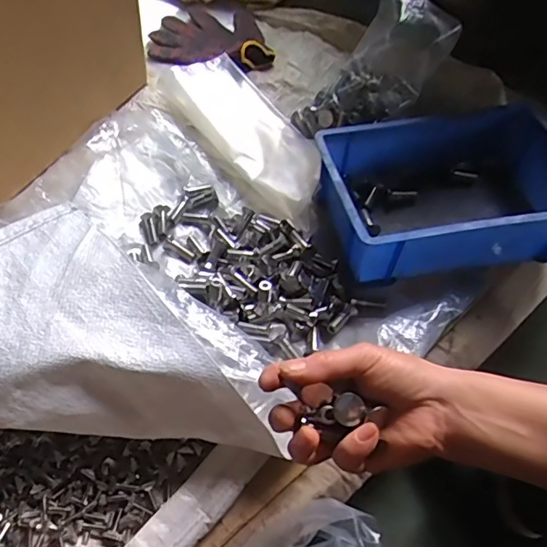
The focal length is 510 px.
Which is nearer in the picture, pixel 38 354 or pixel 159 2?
pixel 38 354

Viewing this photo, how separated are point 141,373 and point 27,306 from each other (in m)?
0.11

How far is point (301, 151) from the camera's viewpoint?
624 mm

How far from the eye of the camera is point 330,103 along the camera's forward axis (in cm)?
63.3

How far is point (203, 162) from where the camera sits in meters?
0.62

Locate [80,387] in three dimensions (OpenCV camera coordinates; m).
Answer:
(-0.151, 0.089, 0.375)

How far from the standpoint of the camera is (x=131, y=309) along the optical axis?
1.299ft

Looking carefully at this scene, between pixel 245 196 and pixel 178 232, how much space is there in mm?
92

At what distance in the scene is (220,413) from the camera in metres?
0.40

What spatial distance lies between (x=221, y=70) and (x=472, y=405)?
0.53 metres

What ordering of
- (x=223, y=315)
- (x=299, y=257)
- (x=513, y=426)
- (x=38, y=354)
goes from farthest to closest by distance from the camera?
(x=299, y=257), (x=223, y=315), (x=38, y=354), (x=513, y=426)

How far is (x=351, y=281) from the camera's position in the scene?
53.6 centimetres

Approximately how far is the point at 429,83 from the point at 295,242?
293mm

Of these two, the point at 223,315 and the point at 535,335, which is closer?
the point at 223,315

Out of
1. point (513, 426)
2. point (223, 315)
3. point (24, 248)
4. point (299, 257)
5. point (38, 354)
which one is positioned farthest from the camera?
point (299, 257)

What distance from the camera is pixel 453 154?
630 millimetres

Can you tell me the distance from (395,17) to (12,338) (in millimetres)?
541

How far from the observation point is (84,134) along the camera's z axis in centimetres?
59.8

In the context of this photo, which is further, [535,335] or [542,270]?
[535,335]

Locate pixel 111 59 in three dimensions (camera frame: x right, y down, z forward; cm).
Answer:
(-19.4, -25.3, 60.3)

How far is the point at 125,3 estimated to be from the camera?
58.0cm

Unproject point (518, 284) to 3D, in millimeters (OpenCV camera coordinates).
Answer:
(251, 13, 569)

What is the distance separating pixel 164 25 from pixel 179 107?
0.593 ft
